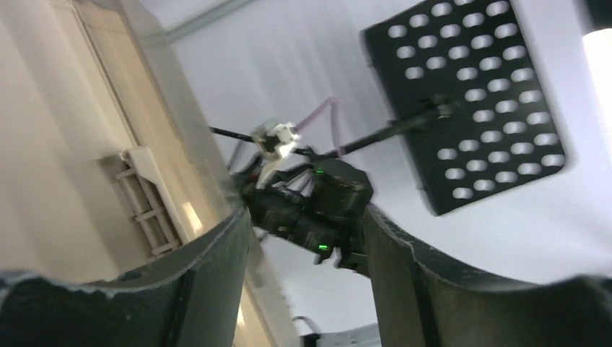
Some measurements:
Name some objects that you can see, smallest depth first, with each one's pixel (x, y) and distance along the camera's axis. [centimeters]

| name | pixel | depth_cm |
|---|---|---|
| white plastic connector | [276, 141] | 35.4 |
| black dotted panel | [501, 134] | 59.2 |

